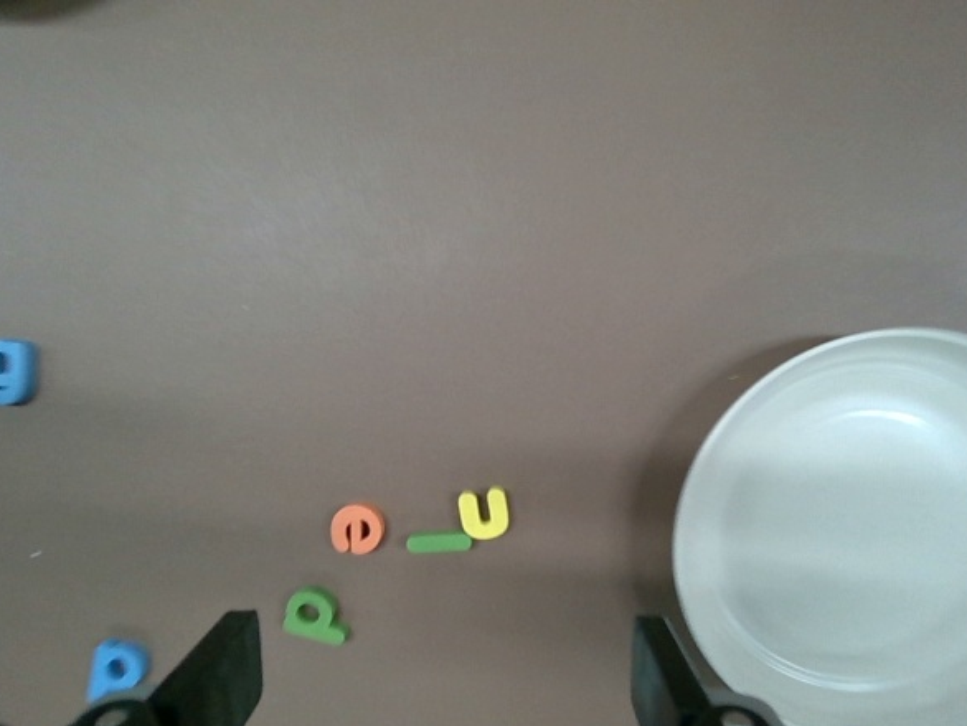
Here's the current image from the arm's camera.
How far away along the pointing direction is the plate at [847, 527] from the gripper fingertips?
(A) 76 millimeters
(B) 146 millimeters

(B) 146 millimeters

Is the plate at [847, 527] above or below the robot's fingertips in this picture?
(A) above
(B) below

(A) above

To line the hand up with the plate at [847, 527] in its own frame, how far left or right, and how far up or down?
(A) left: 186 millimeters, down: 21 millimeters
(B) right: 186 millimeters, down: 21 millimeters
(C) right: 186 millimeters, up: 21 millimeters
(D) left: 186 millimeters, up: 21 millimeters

(B) right: 186 millimeters, down: 21 millimeters

